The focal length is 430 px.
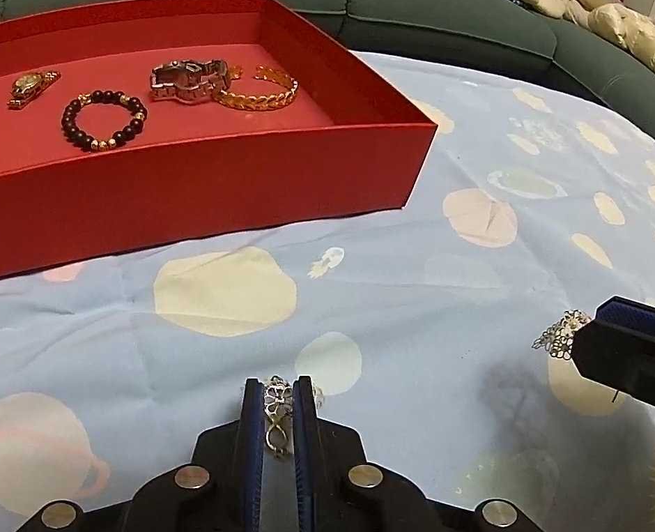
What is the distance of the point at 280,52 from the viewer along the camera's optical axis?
309 millimetres

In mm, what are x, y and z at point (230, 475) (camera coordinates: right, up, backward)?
(-19, -42, -78)

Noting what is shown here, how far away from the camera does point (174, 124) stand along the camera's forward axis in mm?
233

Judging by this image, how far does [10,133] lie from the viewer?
0.20 meters

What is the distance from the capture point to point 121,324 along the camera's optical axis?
0.454ft

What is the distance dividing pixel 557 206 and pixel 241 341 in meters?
0.23

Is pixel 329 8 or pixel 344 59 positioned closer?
pixel 344 59

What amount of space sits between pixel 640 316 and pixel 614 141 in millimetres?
422

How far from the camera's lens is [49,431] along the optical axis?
4.20 inches

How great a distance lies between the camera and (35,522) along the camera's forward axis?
2.11 inches

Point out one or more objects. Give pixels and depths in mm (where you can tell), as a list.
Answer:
- small gold watch (33, 87): 223 mm
- gold cuff bracelet (260, 100)
- metal watch (187, 80): 248 mm
- dark bead bracelet (103, 120)
- silver earring (277, 411): 126 mm
- red tray (154, 209): 151 mm

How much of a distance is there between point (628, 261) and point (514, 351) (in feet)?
0.50

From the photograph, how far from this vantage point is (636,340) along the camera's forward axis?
0.10 metres

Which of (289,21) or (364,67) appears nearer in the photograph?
(364,67)

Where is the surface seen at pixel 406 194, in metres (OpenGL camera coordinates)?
(0.039, 0.035, -0.209)

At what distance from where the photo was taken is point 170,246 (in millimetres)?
167

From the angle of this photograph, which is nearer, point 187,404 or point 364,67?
point 187,404

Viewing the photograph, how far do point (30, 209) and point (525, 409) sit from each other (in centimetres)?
19.9
